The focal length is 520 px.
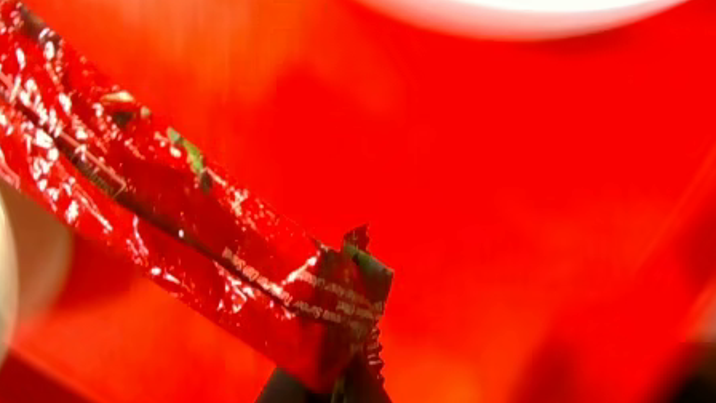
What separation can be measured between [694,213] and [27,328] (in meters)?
0.241

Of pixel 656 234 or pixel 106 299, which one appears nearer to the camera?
pixel 656 234

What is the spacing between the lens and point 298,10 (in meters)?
0.164

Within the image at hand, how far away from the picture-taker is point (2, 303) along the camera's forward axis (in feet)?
0.620

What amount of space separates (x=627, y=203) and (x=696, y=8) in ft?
0.199

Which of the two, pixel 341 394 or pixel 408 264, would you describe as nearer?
pixel 341 394

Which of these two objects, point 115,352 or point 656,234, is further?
point 115,352

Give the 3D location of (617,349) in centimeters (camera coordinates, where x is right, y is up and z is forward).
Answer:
(8.2, -4.7, 17.3)

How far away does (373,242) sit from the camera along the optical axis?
17.8 cm

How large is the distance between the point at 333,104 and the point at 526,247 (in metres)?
0.079

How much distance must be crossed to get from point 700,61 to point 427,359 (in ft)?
0.417

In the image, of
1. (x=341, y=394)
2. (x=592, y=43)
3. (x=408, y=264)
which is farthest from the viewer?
(x=408, y=264)

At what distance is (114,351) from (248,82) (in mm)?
116

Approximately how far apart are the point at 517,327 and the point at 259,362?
0.092 metres

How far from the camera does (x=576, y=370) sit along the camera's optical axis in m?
0.181

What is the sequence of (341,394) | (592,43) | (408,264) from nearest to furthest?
1. (341,394)
2. (592,43)
3. (408,264)

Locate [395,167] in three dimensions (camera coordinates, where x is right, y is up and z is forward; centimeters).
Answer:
(1.2, 1.2, 17.2)

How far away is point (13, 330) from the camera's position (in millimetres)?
199

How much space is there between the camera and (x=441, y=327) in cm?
18.3

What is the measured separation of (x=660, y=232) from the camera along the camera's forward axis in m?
0.170

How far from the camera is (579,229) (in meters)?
0.172

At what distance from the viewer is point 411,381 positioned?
0.189m

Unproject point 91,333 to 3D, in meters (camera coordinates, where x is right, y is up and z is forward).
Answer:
(-0.103, -0.051, 0.197)
